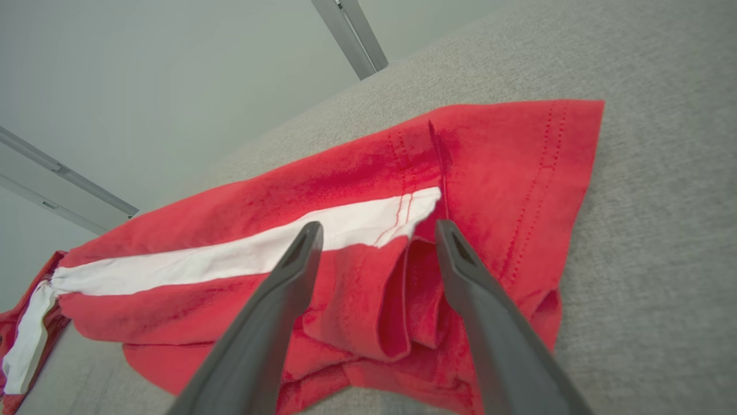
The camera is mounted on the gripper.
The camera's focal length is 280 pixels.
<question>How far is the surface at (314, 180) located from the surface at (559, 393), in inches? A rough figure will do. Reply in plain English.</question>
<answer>The estimated distance from the surface at (559, 393) to the surface at (314, 180) is 5 in.</answer>
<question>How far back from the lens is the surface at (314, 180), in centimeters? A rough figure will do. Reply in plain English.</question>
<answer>In this image, the depth of the surface at (314, 180) is roughly 15 cm.</answer>
